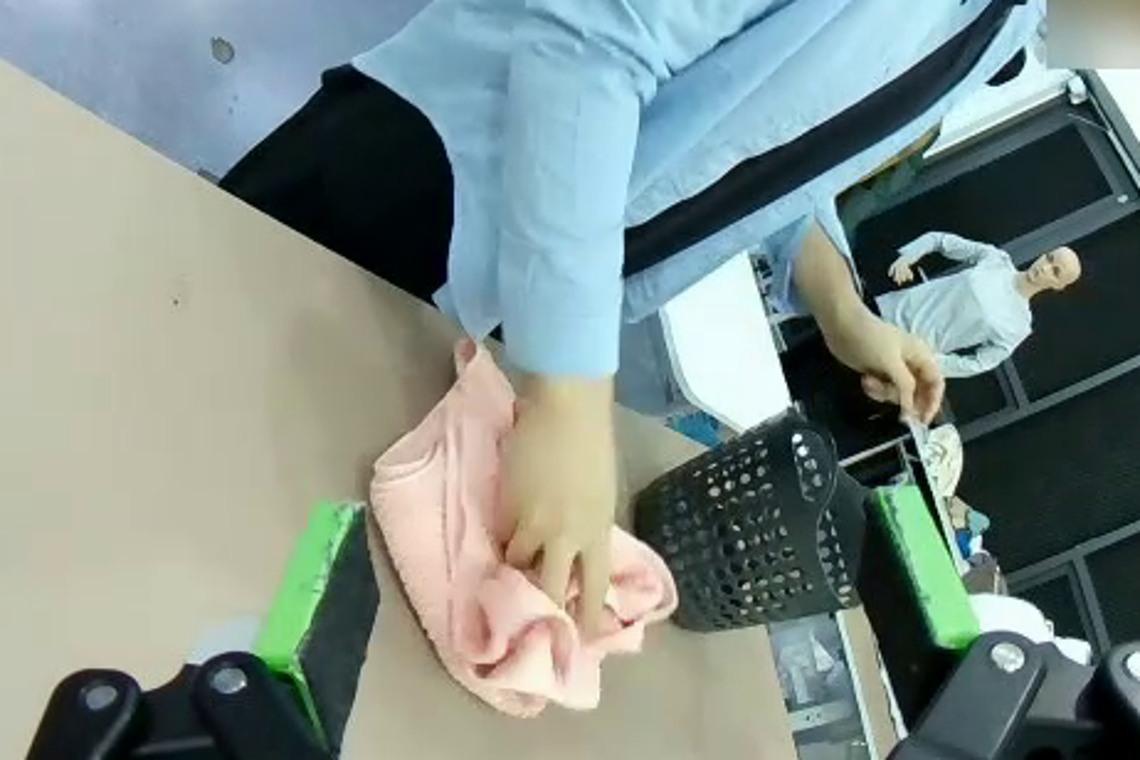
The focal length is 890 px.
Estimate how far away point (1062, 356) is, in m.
4.72
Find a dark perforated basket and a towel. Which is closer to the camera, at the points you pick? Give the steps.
Dark perforated basket: pixel (758, 524), depth ≈ 87.4 cm
Towel: pixel (512, 647), depth ≈ 61.7 cm
Depths: 61.7 < 87.4
Closer to the camera: towel
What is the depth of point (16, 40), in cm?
140.6
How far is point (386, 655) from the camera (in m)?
0.56
